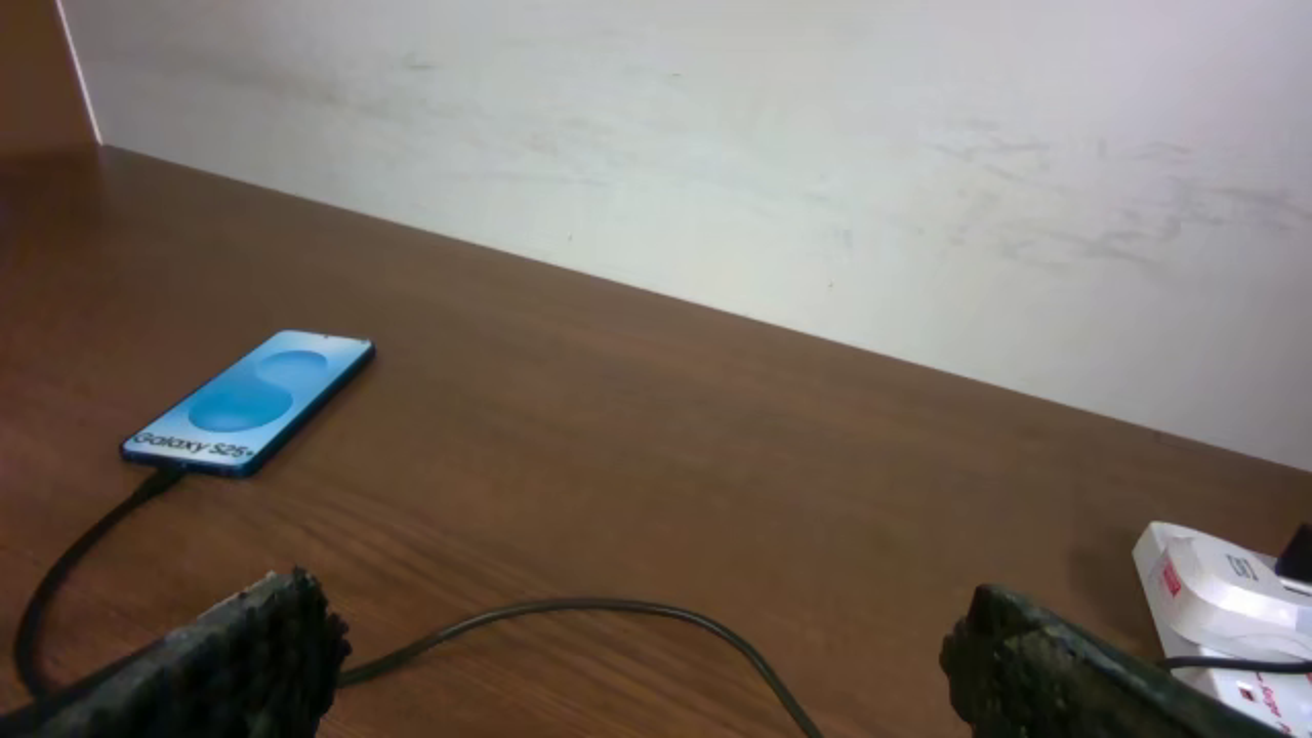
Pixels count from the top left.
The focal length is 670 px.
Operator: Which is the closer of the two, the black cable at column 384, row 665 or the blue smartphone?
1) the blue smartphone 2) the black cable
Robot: 2)
